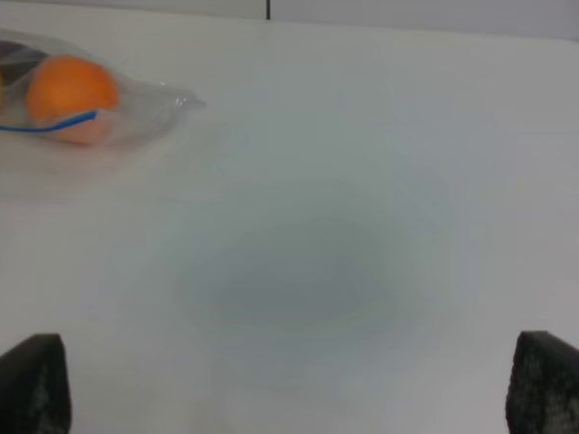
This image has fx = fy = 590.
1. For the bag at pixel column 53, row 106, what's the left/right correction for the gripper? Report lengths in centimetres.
Laterally, the bag at pixel column 53, row 106 lies away from the gripper tips by 16.3 centimetres to the left.
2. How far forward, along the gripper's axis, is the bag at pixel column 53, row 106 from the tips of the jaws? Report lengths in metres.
Ignoring sideways offset, the bag at pixel column 53, row 106 is ahead of the fingertips along the approach axis by 0.378 metres.
